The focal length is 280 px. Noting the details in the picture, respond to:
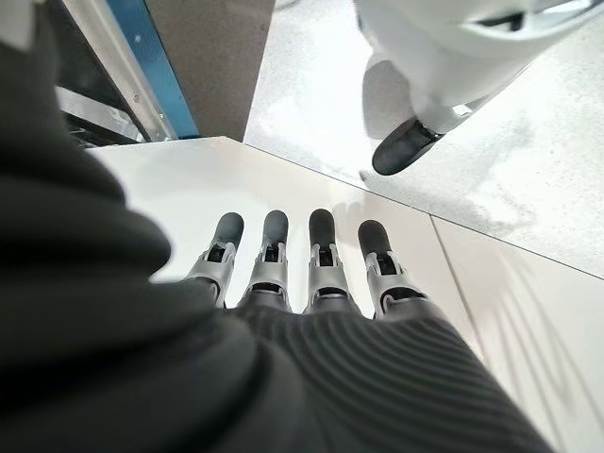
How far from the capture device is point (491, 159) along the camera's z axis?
0.461m

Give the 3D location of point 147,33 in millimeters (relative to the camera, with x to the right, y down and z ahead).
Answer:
(-145, -219, 313)

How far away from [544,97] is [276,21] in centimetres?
44.7

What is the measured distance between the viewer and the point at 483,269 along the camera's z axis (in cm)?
29.9

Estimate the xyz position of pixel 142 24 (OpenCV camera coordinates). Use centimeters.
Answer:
(-14.7, -22.3, 30.2)

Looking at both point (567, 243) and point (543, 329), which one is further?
point (567, 243)

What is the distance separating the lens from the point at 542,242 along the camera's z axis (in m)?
0.471

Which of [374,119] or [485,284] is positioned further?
[374,119]

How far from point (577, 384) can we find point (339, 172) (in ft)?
1.476

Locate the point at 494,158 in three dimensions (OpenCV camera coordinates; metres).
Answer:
(0.360, -0.117, 0.459)

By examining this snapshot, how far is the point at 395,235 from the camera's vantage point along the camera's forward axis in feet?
1.058

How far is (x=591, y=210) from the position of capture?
0.433 metres

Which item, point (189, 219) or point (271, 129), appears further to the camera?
point (271, 129)

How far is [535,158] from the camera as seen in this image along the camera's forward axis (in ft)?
1.442

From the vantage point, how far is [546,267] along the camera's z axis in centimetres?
34.3

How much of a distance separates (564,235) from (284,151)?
51.3cm

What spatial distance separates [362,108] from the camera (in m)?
0.506

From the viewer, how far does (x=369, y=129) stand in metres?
0.515

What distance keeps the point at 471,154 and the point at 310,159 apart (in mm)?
281

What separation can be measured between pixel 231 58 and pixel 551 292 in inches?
24.04

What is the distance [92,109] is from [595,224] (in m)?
0.815
